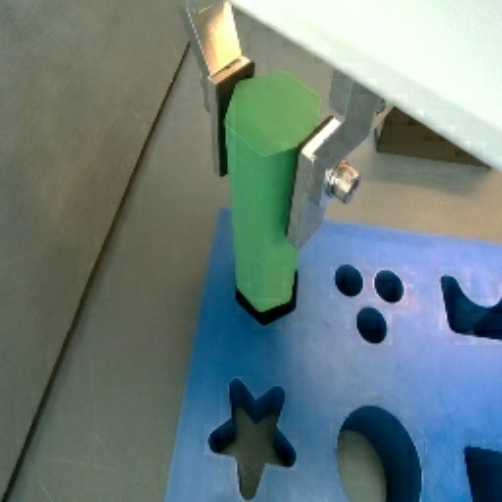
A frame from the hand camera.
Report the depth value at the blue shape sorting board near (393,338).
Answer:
About 18.9 centimeters.
